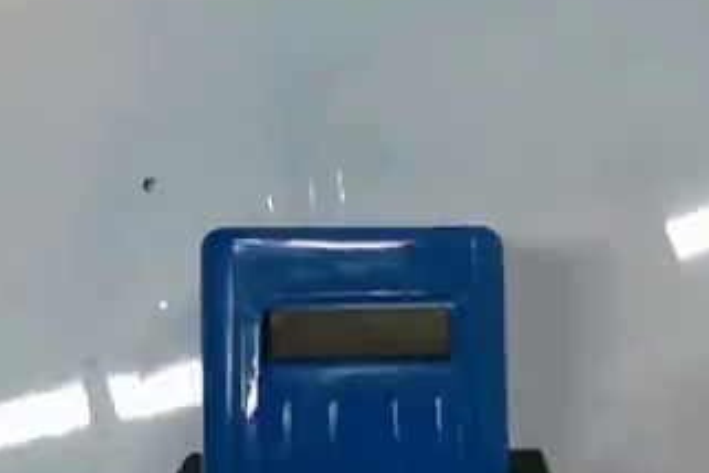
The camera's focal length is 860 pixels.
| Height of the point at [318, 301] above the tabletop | 0.05 m |
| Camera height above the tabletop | 0.18 m |
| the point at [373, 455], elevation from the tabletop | 0.05 m |
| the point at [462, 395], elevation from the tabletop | 0.05 m |
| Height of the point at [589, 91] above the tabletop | 0.00 m |
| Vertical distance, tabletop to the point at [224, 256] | 0.06 m |
